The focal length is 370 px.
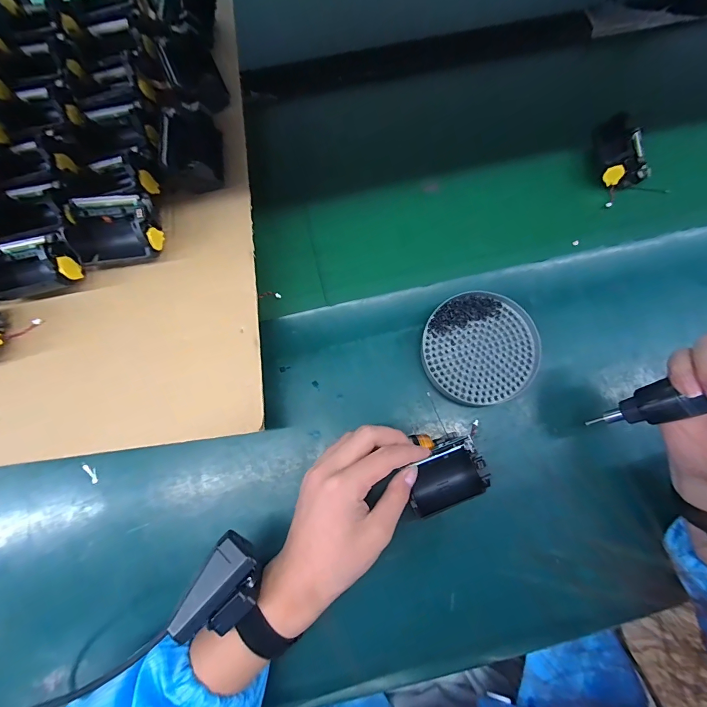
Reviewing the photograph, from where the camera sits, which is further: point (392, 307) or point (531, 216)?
point (531, 216)

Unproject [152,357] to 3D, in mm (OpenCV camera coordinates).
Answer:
(-183, 5, 343)

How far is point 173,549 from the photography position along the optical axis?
346mm

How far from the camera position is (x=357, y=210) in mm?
448

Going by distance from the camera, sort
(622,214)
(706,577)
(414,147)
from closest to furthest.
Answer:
(706,577), (622,214), (414,147)

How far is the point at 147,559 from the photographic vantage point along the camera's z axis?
34.5 cm

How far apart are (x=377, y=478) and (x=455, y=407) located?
0.129 metres

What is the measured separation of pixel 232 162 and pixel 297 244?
0.099 m

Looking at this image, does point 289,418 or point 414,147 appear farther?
point 414,147

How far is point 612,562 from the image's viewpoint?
31.3 cm

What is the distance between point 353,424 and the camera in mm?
364

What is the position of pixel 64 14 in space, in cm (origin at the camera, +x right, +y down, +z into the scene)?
(-28.7, -33.6, 39.8)

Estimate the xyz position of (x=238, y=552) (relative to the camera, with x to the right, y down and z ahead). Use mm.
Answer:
(-83, 146, 262)

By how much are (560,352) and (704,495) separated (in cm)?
16.3

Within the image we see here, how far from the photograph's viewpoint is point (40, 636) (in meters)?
0.336

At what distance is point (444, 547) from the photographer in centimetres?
33.4

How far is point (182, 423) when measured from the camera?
0.319 meters

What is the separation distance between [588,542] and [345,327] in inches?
12.24

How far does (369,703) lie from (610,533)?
309 mm

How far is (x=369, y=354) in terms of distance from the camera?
379mm

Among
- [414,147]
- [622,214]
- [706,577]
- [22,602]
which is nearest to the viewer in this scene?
[706,577]

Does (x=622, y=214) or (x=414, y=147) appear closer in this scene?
(x=622, y=214)

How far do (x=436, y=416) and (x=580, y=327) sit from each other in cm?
18.2
